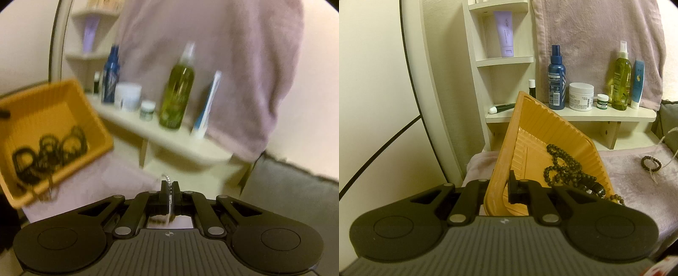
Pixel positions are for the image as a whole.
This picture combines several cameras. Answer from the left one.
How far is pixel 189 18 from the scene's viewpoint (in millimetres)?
254

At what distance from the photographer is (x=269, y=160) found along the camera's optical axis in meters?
0.262

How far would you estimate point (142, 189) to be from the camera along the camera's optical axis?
29.9cm

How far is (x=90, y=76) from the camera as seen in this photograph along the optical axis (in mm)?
439

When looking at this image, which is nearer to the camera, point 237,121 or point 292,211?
point 292,211

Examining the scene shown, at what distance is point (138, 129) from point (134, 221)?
267 mm

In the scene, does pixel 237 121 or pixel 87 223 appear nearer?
pixel 87 223

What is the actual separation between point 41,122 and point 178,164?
0.361 m

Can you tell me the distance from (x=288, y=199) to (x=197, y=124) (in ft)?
0.710

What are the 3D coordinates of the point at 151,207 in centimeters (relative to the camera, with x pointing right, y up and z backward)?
(-0.9, -3.6, -8.6)

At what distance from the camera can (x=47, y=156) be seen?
0.865 ft

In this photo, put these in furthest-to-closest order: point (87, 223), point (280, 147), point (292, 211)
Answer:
point (280, 147), point (292, 211), point (87, 223)

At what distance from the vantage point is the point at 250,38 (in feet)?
0.726

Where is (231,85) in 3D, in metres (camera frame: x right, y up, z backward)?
(0.126, 0.117, -0.279)

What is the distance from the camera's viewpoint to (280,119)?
290 millimetres

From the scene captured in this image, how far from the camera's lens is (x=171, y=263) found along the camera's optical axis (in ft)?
0.131

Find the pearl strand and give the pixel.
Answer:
(169, 198)

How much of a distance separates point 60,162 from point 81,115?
0.432ft
